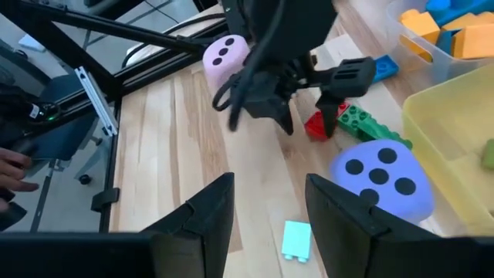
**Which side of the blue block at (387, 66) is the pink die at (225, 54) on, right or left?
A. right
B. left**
B

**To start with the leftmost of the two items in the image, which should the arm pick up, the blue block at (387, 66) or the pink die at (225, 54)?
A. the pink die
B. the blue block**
A

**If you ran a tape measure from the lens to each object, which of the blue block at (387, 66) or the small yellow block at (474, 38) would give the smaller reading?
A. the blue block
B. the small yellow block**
B

